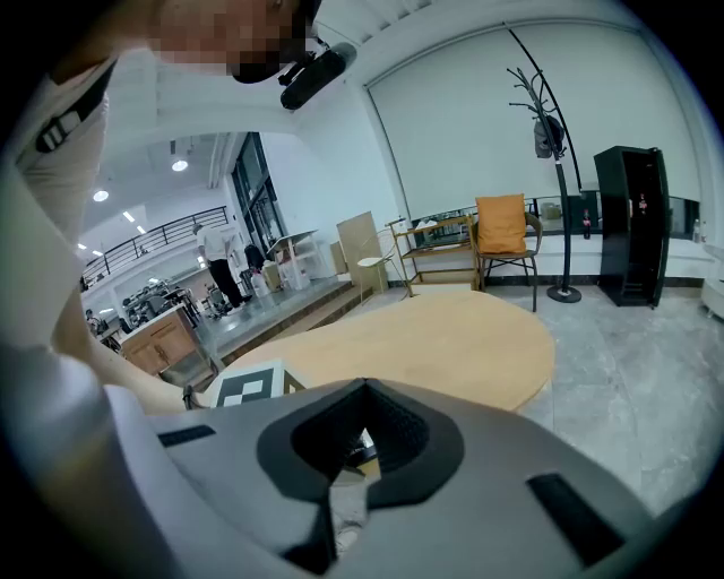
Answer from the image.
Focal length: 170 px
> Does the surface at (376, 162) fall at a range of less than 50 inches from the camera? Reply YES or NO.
NO.
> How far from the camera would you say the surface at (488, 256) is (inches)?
That's 42.6 inches.
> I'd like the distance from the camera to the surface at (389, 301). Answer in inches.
72.5 inches from the camera.
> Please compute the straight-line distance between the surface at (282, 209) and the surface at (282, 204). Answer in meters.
Best guess: 0.122 meters.
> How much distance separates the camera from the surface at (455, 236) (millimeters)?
1688 millimeters or so.
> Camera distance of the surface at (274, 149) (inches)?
94.4 inches.
